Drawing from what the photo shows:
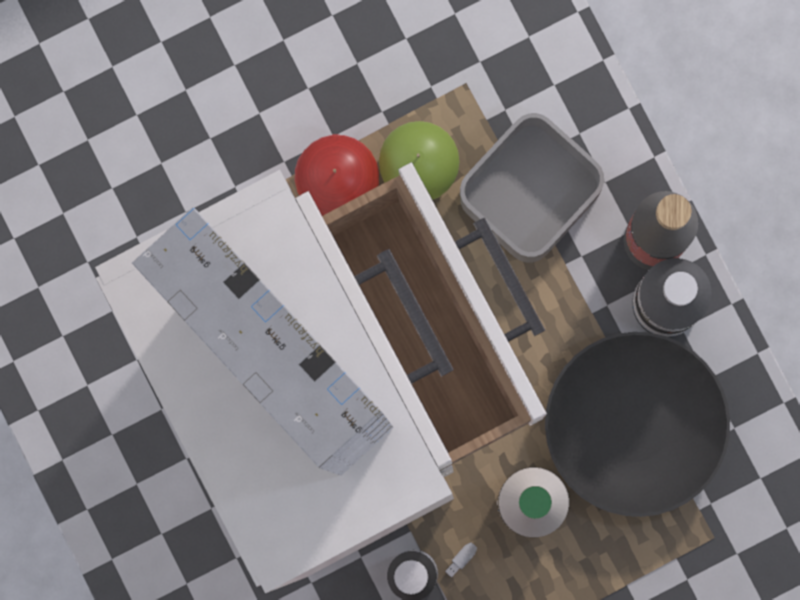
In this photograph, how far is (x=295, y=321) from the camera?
5.216 feet

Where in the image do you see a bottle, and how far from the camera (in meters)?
[671,297], 2.252 meters

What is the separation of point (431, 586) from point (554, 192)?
413 mm

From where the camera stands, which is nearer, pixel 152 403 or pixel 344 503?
pixel 344 503

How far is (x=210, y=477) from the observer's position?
1875 mm

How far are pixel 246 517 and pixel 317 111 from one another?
670 millimetres

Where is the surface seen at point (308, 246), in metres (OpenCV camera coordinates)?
(-0.070, -0.041, 1.889)

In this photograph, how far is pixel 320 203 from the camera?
2368 mm

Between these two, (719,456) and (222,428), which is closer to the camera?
(222,428)

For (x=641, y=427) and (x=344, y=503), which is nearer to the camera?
(x=344, y=503)

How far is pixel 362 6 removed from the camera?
2450mm

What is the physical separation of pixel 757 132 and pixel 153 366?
159.6cm

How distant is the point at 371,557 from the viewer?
7.880 feet

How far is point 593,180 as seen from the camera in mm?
2424

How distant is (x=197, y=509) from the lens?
2.41m

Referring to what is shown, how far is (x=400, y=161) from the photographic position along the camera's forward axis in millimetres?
2363

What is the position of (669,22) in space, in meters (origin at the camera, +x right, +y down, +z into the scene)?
(0.363, -0.374, 3.323)

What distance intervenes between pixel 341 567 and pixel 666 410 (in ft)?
1.15
